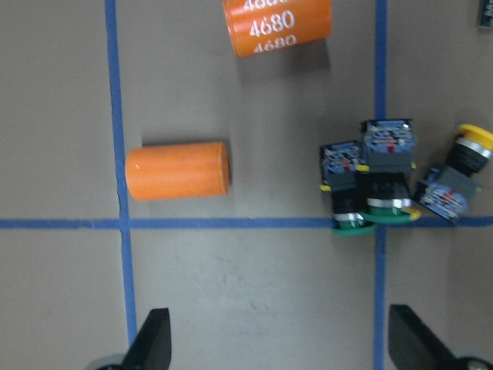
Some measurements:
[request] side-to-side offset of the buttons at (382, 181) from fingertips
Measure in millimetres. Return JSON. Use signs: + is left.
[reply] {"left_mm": -89}
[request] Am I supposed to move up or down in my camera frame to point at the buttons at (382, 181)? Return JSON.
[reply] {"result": "up"}
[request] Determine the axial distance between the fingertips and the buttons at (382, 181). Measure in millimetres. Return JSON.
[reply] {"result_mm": 119}
